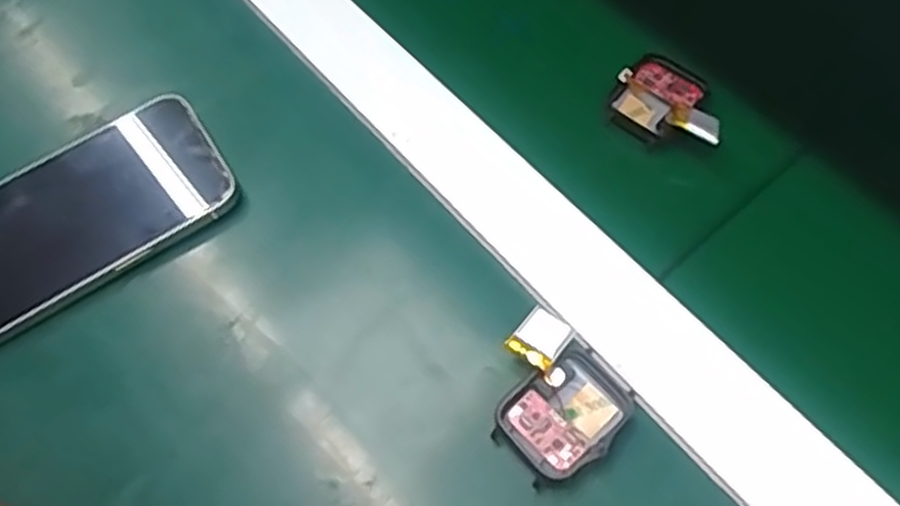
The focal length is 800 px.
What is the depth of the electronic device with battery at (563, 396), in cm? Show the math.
Endpoints: (505, 341), (607, 453)
Physical size ≈ 5.6 cm
Size in the image = sqrt((607 - 505)^2 + (453 - 341)^2) = 151 px
Distance from the camera = focal length * physical size / size in the image = 800 * 5.6 / 151 = 29.7 cm
